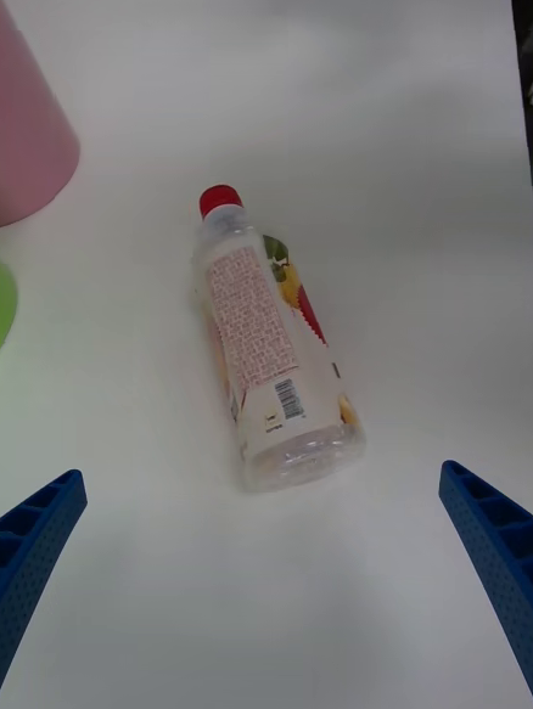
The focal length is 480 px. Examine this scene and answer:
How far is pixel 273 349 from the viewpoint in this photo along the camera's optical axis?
0.26m

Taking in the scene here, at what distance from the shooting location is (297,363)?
25.7 cm

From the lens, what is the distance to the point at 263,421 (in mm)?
249

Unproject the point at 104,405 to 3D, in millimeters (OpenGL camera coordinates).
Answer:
(-113, -36, -333)

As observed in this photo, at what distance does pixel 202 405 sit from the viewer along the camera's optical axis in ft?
1.06

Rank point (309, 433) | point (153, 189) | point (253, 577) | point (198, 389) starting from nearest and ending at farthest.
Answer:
point (309, 433), point (253, 577), point (198, 389), point (153, 189)

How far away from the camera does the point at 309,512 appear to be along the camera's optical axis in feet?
0.93

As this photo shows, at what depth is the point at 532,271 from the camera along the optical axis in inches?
12.82

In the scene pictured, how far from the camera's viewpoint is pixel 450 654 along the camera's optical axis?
0.804ft

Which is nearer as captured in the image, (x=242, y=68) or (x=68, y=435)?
(x=68, y=435)

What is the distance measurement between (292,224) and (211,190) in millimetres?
69

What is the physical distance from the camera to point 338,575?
0.882 ft

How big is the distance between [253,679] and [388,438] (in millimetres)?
151

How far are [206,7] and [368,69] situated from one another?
214 millimetres

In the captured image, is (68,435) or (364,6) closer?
(68,435)

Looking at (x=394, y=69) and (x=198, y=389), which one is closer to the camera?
(x=198, y=389)

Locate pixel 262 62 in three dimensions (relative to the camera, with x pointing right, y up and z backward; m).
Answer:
(-0.004, 0.285, -0.458)

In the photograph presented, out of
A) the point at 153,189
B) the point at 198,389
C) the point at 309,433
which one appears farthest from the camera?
the point at 153,189

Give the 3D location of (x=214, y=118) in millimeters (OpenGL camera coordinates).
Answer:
(-48, 218, -435)

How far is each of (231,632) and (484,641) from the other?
0.13 metres

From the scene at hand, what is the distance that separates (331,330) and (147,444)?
145 millimetres

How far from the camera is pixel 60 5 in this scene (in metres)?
0.55

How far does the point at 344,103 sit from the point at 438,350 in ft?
0.81
